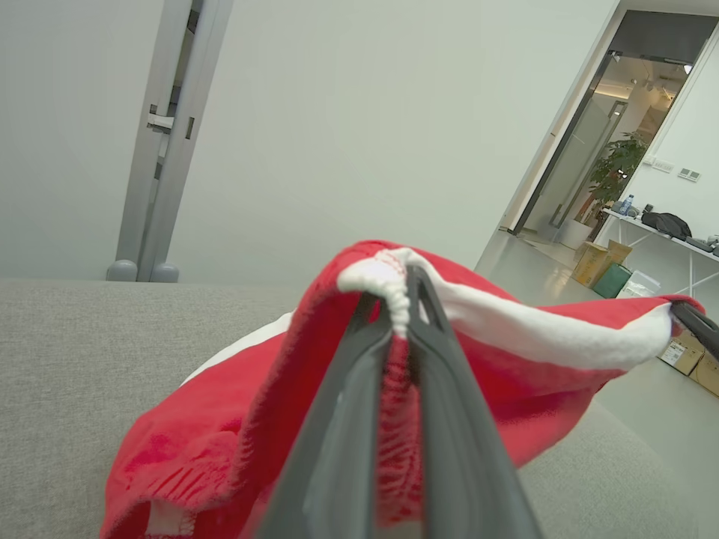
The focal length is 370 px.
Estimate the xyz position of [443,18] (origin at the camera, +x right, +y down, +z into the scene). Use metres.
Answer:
(0.169, -0.509, 0.706)

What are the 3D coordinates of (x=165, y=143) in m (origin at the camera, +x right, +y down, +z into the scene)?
(-0.302, -0.198, 0.583)

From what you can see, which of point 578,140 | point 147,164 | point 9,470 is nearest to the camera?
point 9,470

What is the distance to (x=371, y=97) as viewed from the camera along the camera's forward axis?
719mm

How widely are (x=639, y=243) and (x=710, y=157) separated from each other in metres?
0.848

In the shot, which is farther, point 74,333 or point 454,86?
point 454,86

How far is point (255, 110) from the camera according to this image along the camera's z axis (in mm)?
621

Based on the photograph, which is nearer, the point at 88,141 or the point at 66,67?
the point at 66,67

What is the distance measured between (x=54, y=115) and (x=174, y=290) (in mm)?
317

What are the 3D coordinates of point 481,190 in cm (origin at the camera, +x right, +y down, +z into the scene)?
(36.1, -23.2, 104.5)

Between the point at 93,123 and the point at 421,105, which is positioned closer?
the point at 93,123

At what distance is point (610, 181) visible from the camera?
350.9cm

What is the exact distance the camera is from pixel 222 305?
405mm

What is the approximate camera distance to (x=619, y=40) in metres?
3.348

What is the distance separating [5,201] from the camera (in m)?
0.510

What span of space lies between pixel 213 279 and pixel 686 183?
3.666 metres

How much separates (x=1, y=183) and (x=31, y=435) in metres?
0.457

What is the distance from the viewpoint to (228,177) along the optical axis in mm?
656

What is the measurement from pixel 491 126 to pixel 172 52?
746 mm

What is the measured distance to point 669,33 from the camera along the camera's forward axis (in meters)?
2.961

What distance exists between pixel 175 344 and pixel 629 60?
185.70 inches

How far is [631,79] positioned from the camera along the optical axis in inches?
131.81

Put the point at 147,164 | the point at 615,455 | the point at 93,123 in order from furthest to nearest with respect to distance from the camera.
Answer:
1. the point at 147,164
2. the point at 93,123
3. the point at 615,455
